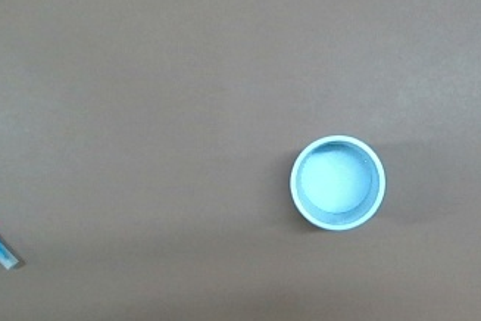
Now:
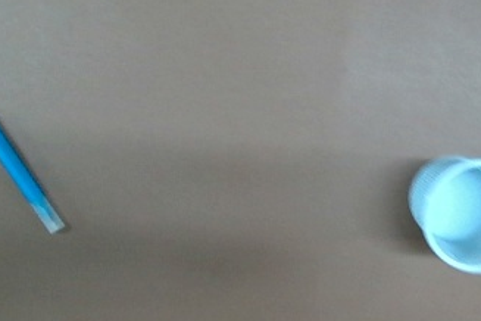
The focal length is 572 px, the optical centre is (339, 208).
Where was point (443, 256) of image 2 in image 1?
[315, 221]
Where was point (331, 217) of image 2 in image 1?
[236, 212]
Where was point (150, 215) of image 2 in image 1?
[87, 239]
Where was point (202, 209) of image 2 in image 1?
[128, 226]
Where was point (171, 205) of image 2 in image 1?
[102, 227]
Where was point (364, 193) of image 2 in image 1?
[259, 187]
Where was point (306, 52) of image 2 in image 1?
[188, 80]
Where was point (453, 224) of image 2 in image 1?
[337, 198]
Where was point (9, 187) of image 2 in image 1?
out of view
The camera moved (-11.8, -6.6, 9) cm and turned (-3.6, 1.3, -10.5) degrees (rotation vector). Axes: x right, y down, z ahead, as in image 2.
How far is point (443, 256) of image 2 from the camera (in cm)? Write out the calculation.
Match in image 1: (315, 221)
Lens distortion: small
Without the rotation = (315, 221) rotated by (3.6, -1.3, 10.5) degrees = (303, 179)
Disparity in x = 303 - 443 = -140 px
Pixels from centre = 303 - 339 = -36 px
Depth = (focal length · move right - pixels from centre · move ahead) / disparity = (572 · (-11.8) - (-36) · 9) / (-140) = (-6749.6 - (-324)) / (-140) = -6425.6 / (-140) = 45.9 cm
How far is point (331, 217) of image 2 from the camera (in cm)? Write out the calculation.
Match in image 1: (236, 212)
Lens distortion: small
Without the rotation = (236, 212) rotated by (3.6, -1.3, 10.5) degrees = (227, 156)
Disparity in x = 227 - 331 = -104 px
Pixels from centre = 227 - 339 = -112 px
Depth = (focal length · move right - pixels from centre · move ahead) / disparity = (572 · (-11.8) - (-112) · 9) / (-104) = (-6749.6 - (-1008)) / (-104) = -5741.6 / (-104) = 55.2 cm
